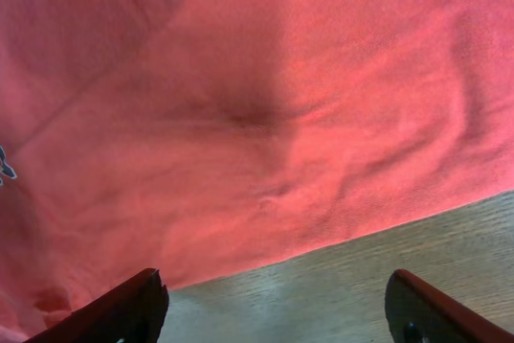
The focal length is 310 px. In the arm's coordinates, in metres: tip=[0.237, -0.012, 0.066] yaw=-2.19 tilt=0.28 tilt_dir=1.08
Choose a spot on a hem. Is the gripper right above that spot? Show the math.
Hem: pixel (291, 250)
Going straight down, the gripper lands at: (316, 174)
Offset right in the image: about -0.011 m
Offset up in the image: about -0.055 m
Image right, in the arm's axes = (cos(yaw), sin(yaw)) = (cos(-2.19), sin(-2.19)) = (-0.580, -0.814)
Image up, in the arm's axes = (-sin(yaw), cos(yaw)) = (0.814, -0.580)
Move = offset right * image right + offset up * image up = -0.011 * (-0.580, -0.814) + (-0.055) * (0.814, -0.580) = (-0.038, 0.041) m
Goal = tip + move = (0.237, -0.012) + (-0.038, 0.041) = (0.199, 0.029) m
Length of the move = sqrt((-0.038)^2 + 0.041^2) = 0.056 m
Lined up (within 0.02 m)? 0.056 >= 0.02, so no
